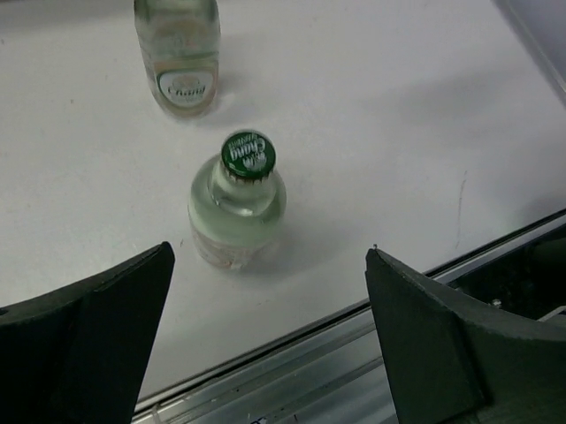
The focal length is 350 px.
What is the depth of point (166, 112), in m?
0.344
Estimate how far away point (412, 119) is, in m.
0.418
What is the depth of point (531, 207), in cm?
41.2
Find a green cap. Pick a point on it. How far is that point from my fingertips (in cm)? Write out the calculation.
Where the fingertips would meet: at (267, 255), depth ≈ 14.9 cm
Green cap: at (248, 152), depth ≈ 17.0 cm
Forward = object depth - fingertip depth = 17.0 - 14.9 = 2.1 cm
Right of the fingertips ≈ -1.0 cm
Down from the fingertips ≈ -4.8 cm
Straight-line distance = √(forward² + right² + down²) = √(2.1² + (-1.0)² + (-4.8)²) = 5.3 cm
